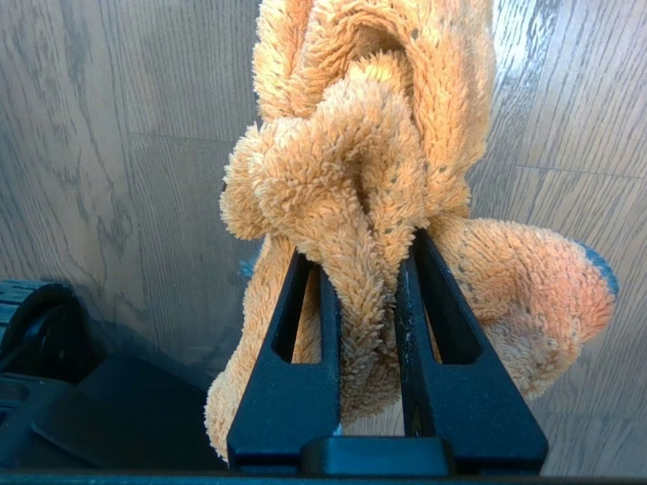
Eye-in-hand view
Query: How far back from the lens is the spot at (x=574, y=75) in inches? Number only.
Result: 15.4
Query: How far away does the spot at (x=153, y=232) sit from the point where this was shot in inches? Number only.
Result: 18.7
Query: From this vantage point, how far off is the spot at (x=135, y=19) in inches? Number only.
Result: 15.2
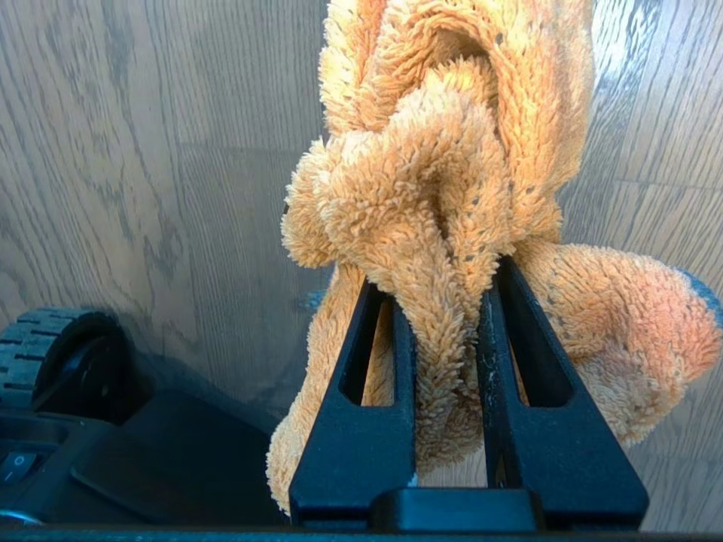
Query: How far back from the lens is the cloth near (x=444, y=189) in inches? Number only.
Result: 3.6
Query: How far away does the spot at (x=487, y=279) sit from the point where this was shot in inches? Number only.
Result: 3.8
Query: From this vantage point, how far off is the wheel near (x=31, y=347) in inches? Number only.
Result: 17.0
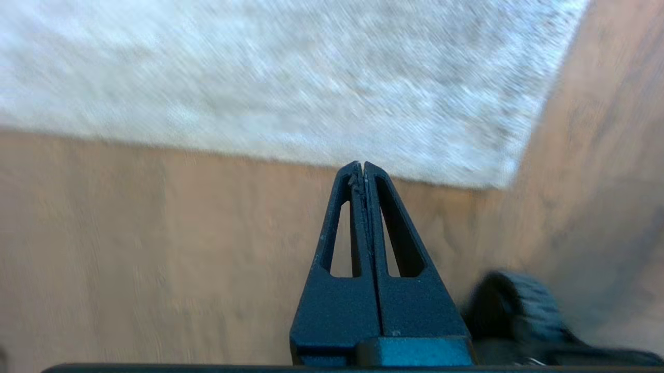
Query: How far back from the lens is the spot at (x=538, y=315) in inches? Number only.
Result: 17.9
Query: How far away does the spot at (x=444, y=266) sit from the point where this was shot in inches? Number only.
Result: 22.3
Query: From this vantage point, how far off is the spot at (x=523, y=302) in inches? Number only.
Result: 18.3
